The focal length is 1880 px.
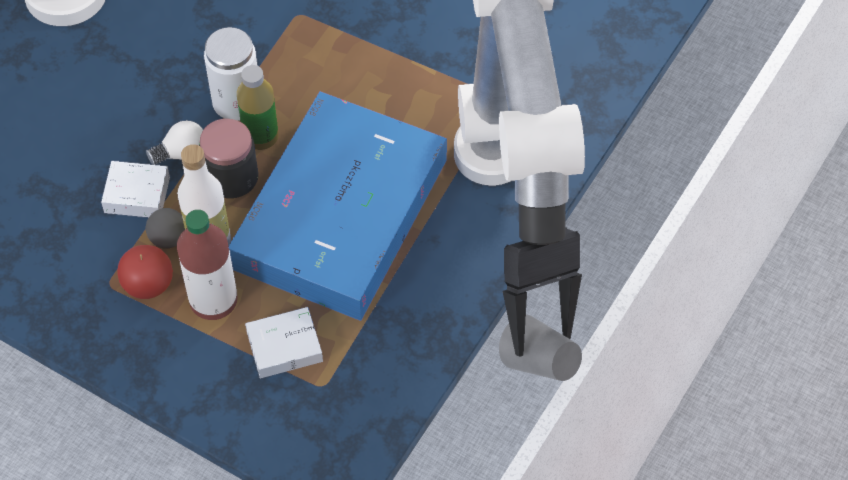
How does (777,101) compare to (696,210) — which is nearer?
(696,210)

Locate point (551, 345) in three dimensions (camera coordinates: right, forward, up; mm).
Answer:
(153, 2254, -127)

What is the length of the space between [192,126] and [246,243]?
21.7 centimetres

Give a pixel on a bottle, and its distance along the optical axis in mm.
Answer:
[257,107], 2635 mm

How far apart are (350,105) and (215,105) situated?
20.3cm

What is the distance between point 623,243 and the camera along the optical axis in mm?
3462

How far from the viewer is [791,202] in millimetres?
3396

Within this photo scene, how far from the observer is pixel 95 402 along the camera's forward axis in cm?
329.9

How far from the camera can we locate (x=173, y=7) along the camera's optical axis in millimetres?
2862

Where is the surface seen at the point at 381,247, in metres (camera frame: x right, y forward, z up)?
(-0.058, 2.572, -0.010)

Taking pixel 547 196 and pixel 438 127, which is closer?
pixel 547 196

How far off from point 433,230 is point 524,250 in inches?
17.83

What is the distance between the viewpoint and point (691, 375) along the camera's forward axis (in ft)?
10.709

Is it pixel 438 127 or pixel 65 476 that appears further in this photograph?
pixel 65 476

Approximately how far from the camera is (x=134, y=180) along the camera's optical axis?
104.85 inches

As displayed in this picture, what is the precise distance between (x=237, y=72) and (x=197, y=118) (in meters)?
0.140

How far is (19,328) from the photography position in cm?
257.6

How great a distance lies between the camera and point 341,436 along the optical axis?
8.168 ft

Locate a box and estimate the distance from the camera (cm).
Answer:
[135,189], 265.5 cm
